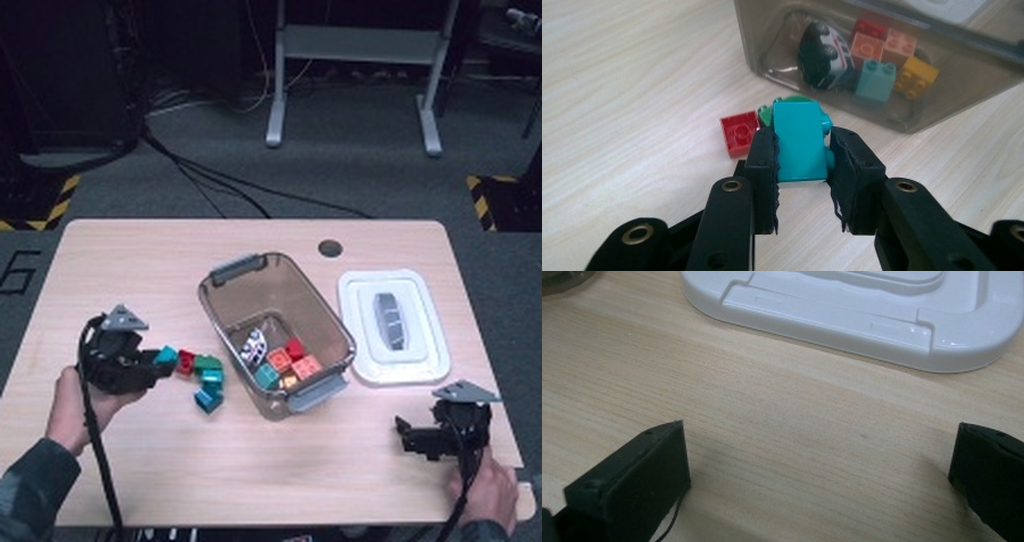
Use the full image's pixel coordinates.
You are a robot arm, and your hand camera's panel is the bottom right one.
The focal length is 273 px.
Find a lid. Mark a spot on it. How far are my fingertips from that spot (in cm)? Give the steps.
Where the fingertips would meet: pixel (816, 428), depth ≈ 11.2 cm
Lid: pixel (855, 310), depth ≈ 12.1 cm
Ahead = object depth - fingertip depth = 12.1 - 11.2 = 0.9 cm
Right of the fingertips ≈ 1.8 cm
Down from the fingertips ≈ -5.2 cm
Straight-line distance = sqrt(ahead^2 + right^2 + down^2) = sqrt(0.9^2 + 1.8^2 + (-5.2)^2) = 5.6 cm
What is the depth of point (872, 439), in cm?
10.3
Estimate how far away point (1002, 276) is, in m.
0.129
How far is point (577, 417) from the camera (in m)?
0.108
